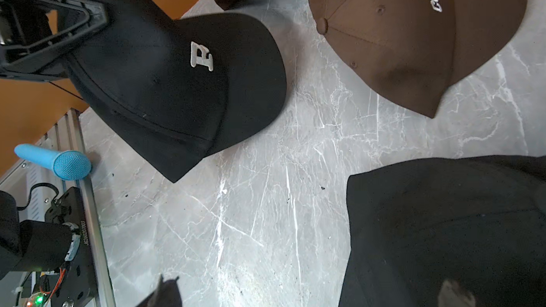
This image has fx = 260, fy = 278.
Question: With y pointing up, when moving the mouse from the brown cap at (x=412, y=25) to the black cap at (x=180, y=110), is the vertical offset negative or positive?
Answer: Negative

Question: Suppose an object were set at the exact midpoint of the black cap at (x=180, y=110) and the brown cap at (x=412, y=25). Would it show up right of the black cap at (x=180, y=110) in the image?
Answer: Yes

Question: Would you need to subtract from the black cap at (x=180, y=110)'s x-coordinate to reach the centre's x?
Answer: No

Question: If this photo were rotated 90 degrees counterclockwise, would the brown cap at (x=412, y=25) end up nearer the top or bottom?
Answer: Top

